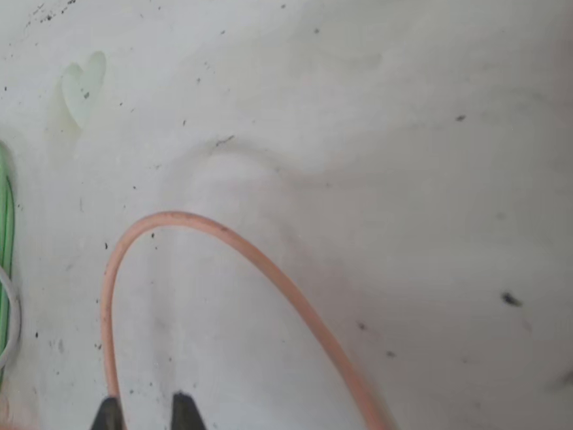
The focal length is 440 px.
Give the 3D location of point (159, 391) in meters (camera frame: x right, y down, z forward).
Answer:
(-0.044, 0.056, 0.150)

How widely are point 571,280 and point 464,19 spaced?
2.23 inches

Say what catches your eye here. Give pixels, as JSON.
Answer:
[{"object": "peach cable", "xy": [208, 222]}]

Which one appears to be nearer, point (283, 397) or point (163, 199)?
point (283, 397)

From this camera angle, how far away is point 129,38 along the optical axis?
0.564 feet

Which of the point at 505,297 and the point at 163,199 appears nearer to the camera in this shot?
the point at 505,297

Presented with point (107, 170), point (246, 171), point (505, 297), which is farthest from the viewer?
point (107, 170)

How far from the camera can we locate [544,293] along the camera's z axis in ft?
0.359

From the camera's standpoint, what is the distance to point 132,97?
168 mm

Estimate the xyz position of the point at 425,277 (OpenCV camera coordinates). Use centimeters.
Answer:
(2.9, 1.3, 11.9)

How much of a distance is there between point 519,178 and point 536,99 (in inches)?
0.63

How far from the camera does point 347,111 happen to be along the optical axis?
0.422ft

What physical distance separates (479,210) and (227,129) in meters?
0.071

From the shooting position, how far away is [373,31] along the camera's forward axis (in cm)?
12.7

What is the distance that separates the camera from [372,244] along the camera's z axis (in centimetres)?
12.4

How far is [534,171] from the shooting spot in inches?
4.38

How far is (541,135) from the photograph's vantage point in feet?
0.364
